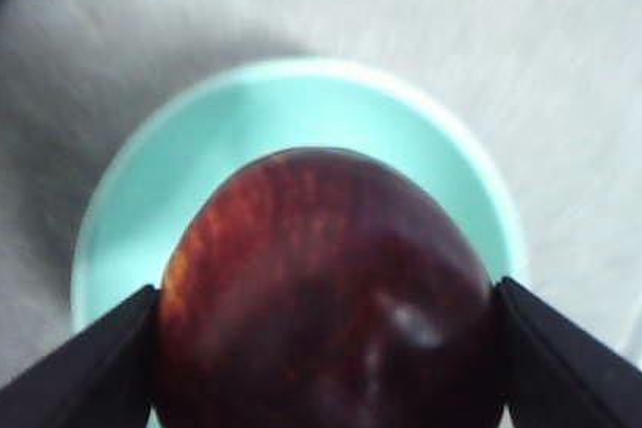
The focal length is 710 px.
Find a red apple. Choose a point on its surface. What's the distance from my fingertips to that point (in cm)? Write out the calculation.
Where the fingertips would meet: at (336, 301), depth ≈ 12.3 cm
Red apple: at (331, 361), depth ≈ 9.7 cm
Ahead = object depth - fingertip depth = 9.7 - 12.3 = -2.6 cm
Right of the fingertips ≈ -0.1 cm
Down from the fingertips ≈ 0.2 cm
Distance = √(ahead² + right² + down²) = √((-2.6)² + (-0.1)² + 0.2²) = 2.6 cm
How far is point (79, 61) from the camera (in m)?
0.240
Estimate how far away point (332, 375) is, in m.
0.097
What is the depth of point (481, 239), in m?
0.209
